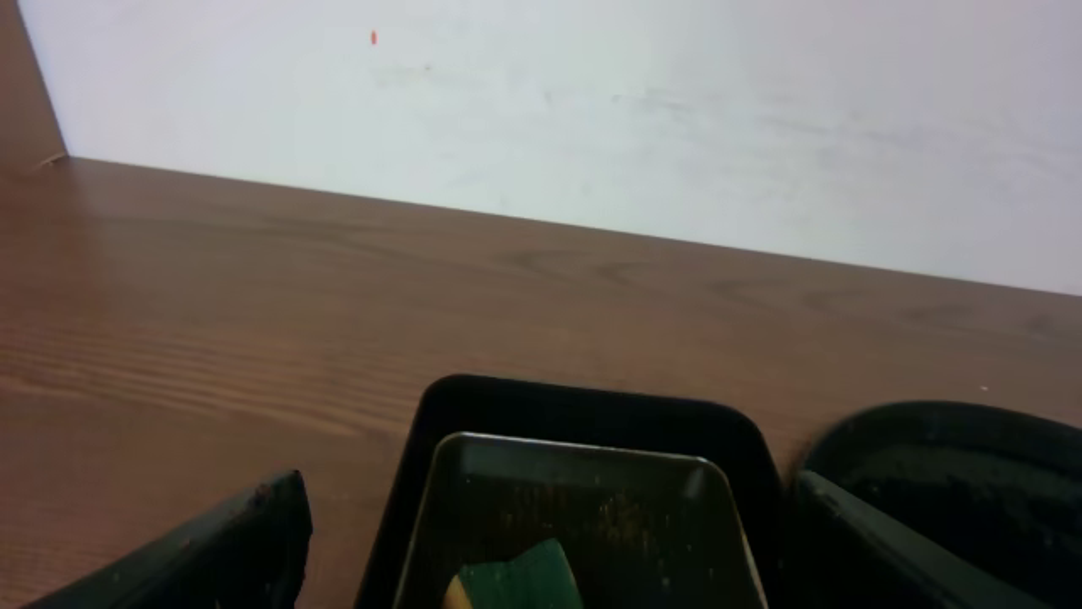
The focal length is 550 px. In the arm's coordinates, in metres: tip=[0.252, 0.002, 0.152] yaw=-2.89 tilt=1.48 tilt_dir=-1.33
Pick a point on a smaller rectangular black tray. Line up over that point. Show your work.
Smaller rectangular black tray: pixel (575, 403)
Where the gripper would land: below the image
Gap right in the image ≈ 0.034 m
Gap up in the image ≈ 0.181 m
Image right, in the arm's axes = (cos(yaw), sin(yaw)) = (cos(-2.89), sin(-2.89)) = (-0.969, -0.249)
Image up, in the arm's axes = (-sin(yaw), cos(yaw)) = (0.249, -0.969)
Move = gap right × image right + gap up × image up = 0.034 × (-0.969, -0.249) + 0.181 × (0.249, -0.969) = (0.012, -0.184) m
Target = tip + move = (0.252, 0.002) + (0.012, -0.184) = (0.264, -0.182) m
Distance to move = √(0.012² + (-0.184)²) = 0.184 m
Lined up before moving (within 0.02 m)? 0.184 ≥ 0.02, so no
